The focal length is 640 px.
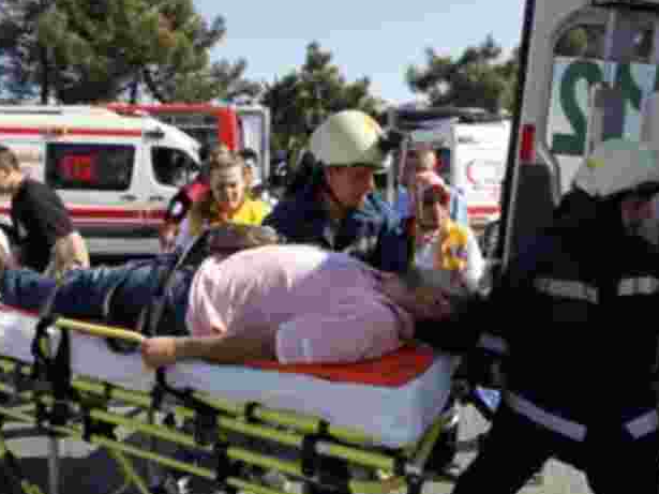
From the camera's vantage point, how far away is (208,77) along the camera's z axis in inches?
1046

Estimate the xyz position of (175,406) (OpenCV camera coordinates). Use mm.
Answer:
(-480, 497, 1982)

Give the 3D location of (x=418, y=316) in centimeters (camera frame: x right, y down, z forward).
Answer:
(29, 23, 210)

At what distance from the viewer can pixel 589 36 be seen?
2727 mm

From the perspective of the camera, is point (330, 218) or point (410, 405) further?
point (330, 218)

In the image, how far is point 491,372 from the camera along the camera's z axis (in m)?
2.36

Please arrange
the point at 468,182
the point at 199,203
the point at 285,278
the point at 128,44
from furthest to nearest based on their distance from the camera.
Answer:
the point at 128,44 > the point at 468,182 > the point at 199,203 > the point at 285,278

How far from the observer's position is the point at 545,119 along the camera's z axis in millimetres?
2654

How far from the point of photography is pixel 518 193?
105 inches

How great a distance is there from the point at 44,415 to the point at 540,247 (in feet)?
5.93

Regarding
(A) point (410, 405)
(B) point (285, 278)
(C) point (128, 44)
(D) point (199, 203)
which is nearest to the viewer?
(A) point (410, 405)

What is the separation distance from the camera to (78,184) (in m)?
10.2

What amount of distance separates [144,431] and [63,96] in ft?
79.2

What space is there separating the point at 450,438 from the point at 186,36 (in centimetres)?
2546

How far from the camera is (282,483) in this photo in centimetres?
272

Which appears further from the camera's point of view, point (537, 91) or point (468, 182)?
point (468, 182)

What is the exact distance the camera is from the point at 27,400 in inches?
91.3

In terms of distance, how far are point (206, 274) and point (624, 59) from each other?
1869 mm

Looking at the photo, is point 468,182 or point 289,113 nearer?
point 468,182

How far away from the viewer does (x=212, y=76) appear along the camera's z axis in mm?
27036

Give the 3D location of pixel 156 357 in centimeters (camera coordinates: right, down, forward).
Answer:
(-53, 34, 196)

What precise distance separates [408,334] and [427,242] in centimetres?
187

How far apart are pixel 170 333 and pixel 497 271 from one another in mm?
1393
